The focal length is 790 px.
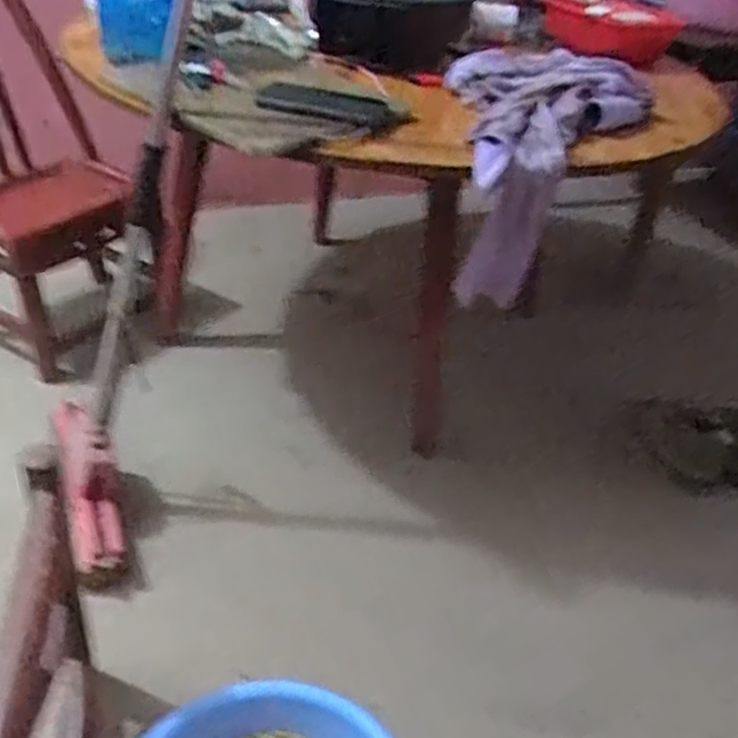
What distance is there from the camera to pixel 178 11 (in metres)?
0.91

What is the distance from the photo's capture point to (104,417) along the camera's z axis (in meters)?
1.67

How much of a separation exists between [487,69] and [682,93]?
28.5 centimetres

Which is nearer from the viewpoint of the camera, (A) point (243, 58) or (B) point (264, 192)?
(A) point (243, 58)

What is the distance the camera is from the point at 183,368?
5.454ft

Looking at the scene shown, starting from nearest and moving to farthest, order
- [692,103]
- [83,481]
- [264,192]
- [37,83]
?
[692,103], [83,481], [37,83], [264,192]

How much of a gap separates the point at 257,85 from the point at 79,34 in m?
0.37

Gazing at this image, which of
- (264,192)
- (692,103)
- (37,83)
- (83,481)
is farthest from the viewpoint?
(264,192)

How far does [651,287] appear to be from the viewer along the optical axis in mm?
1532

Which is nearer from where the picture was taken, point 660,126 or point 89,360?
point 660,126

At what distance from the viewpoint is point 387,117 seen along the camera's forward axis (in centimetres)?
102.1

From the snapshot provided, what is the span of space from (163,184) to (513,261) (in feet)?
2.51

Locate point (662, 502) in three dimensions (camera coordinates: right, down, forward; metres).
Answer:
(0.546, 0.248, 1.466)

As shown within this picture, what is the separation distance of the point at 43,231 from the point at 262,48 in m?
0.65

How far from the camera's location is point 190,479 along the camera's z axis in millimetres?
1670

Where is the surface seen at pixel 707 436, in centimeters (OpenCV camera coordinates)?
(60.9, 12.2, 141.5)

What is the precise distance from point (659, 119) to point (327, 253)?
106.8 centimetres

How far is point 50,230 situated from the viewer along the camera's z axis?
1.60 metres

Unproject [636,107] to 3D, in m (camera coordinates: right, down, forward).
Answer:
(0.371, -0.362, 1.089)

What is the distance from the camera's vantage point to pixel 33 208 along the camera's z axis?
1.66 m

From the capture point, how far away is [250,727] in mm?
957

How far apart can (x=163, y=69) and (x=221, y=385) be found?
2.642 ft

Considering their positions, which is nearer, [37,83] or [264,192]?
[37,83]
